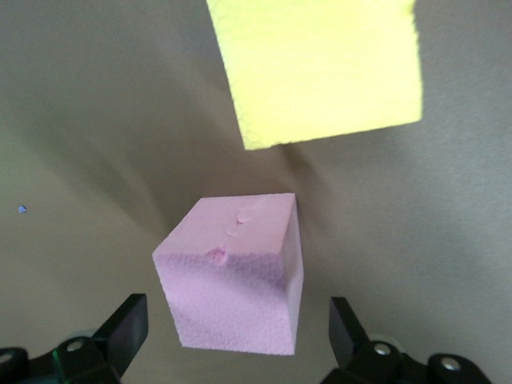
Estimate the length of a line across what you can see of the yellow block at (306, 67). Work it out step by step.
Real size ≈ 5.8 cm
Opposite edges: (227, 75), (418, 57)
Size in the image = √((418 − 227)² + (75 − 57)²) = 192 px
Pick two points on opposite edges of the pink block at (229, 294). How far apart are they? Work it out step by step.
Real size ≈ 8.3 cm
Opposite edges: (224, 197), (232, 351)
Size in the image = √((232 − 224)² + (351 − 197)²) = 154 px
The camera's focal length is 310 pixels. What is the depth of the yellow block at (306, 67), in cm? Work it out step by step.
Distance = focal length × real size / size in the image = 310 × 5.8 / 192 = 9.4 cm
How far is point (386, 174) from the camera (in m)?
0.167
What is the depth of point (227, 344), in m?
0.153
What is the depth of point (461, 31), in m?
0.136
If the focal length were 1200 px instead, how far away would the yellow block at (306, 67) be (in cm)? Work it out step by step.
Distance = focal length × real size / size in the image = 1200 × 5.8 / 192 = 36.2 cm
